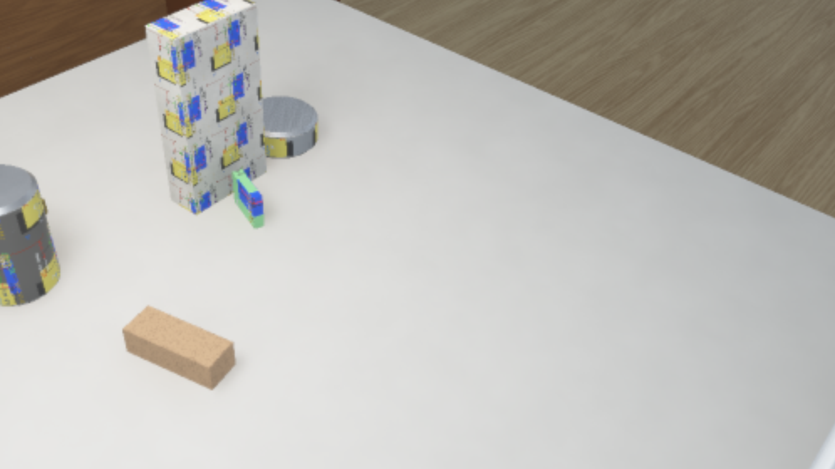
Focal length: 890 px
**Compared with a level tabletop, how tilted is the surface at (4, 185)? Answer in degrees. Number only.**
0

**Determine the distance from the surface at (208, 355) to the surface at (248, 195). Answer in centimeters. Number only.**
21

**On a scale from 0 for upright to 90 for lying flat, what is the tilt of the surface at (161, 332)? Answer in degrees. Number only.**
90

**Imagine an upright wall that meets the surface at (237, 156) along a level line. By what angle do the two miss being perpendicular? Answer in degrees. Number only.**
90

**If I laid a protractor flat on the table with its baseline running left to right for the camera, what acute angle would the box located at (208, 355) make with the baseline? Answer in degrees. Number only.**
26

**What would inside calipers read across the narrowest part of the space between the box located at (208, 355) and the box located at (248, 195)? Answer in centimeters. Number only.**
16

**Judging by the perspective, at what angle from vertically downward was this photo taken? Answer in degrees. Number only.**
50

